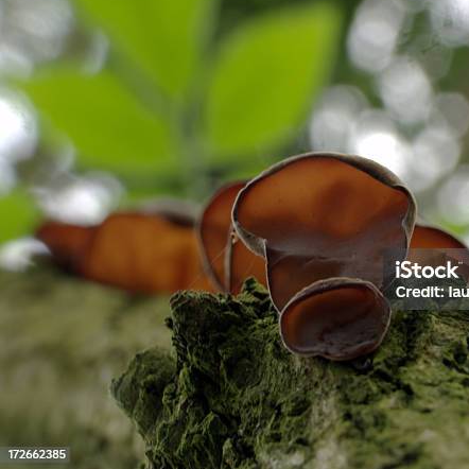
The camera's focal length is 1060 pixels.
the green leaf near [103, 121] broader than 4.4 centimetres
Return a boolean.
=> false
I want the one farther from the camera, the fungus cap near [324, 221] or the green leaf near [103, 121].
=> the green leaf
